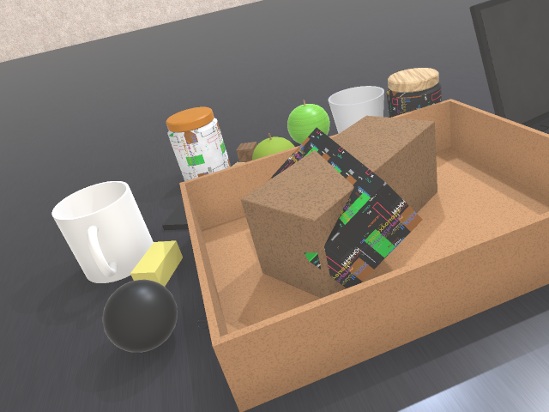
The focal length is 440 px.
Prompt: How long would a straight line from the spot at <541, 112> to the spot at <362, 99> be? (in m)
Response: approx. 0.269 m

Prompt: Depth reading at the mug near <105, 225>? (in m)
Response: approx. 0.513 m

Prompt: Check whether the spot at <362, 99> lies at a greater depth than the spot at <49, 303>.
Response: yes

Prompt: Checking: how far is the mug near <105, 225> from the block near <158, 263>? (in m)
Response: approx. 0.073 m

